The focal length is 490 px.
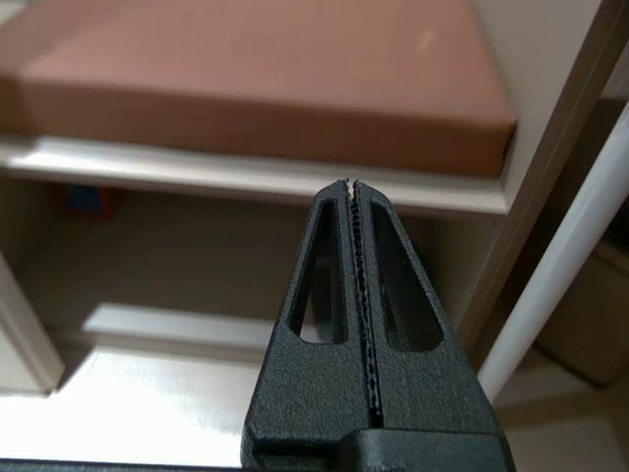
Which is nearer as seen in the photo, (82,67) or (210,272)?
(82,67)

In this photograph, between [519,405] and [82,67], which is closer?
[82,67]

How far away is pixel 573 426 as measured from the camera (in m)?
0.852

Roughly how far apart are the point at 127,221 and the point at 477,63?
2.420 ft

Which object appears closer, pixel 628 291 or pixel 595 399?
pixel 628 291

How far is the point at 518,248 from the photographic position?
617mm

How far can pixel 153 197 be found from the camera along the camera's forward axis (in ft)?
3.488

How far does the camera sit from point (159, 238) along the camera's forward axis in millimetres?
985

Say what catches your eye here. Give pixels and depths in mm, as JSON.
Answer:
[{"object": "bin", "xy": [624, 305], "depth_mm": 778}]

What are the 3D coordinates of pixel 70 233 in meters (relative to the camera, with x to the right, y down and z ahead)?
(-0.500, -0.006, 0.979)

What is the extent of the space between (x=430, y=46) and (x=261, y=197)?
310 mm

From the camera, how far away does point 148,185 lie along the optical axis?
59.6 cm

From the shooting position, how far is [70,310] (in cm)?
86.4

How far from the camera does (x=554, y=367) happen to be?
3.041ft

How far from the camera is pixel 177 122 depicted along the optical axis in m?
0.591

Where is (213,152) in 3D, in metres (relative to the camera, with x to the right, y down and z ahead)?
(-0.131, -0.107, 0.619)

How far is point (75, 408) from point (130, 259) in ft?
0.923

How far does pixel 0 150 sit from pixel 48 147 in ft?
0.193
